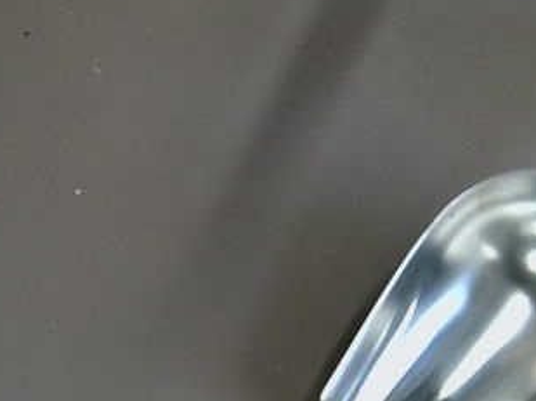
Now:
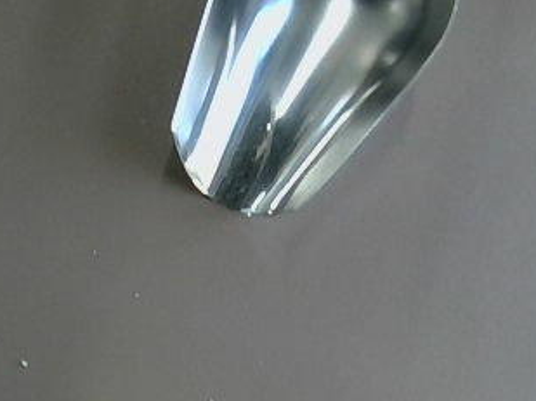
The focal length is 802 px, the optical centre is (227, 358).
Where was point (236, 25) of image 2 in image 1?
[411, 304]
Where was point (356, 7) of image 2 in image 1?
[535, 314]
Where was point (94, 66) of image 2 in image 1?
[241, 297]
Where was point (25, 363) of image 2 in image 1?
out of view
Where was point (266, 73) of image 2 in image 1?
[428, 359]
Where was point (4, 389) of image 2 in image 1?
out of view
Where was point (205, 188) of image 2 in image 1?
out of view
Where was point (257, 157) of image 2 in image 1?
out of view
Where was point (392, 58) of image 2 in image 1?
out of view
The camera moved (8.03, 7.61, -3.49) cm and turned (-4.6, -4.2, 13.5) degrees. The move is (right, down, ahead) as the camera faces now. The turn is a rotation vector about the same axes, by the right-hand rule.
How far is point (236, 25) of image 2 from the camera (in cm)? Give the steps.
Match in image 1: (411, 304)
Lens distortion: small
With the camera's turn undone = (411, 304) rotated by (4.6, 4.2, -13.5) degrees = (450, 188)
Parallax in x = 450 - 236 = 214 px
Pixels from centre = 450 - 227 = 223 px
Depth = (focal length · move right - pixels from centre · move ahead) / parallax = (802 · 8.03 - 223 · (-3.49)) / 214 = (6440.06 - (-778.27)) / 214 = 7218.33 / 214 = 33.7 cm
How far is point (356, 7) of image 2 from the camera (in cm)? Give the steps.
Match in image 1: (535, 314)
Lens distortion: small
With the camera's turn undone = (535, 314) rotated by (4.6, 4.2, -13.5) degrees = (580, 166)
Parallax in x = 580 - 356 = 224 px
Pixels from centre = 580 - 227 = 353 px
Depth = (focal length · move right - pixels from centre · move ahead) / parallax = (802 · 8.03 - 353 · (-3.49)) / 224 = (6440.06 - (-1231.97)) / 224 = 7672.03 / 224 = 34.3 cm
